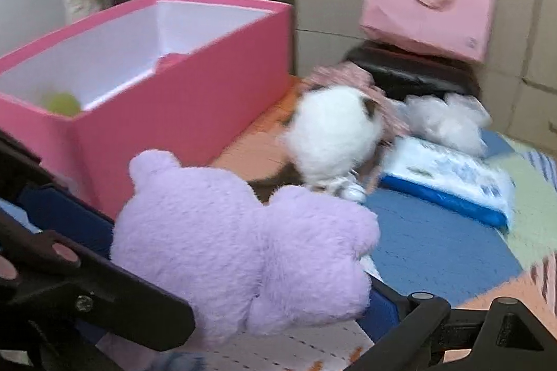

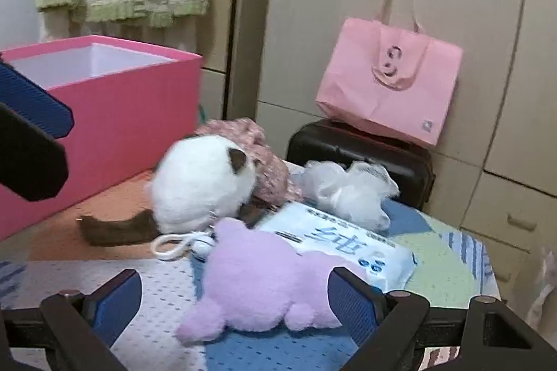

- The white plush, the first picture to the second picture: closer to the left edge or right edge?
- Left edge.
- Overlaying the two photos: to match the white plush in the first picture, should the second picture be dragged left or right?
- Right.
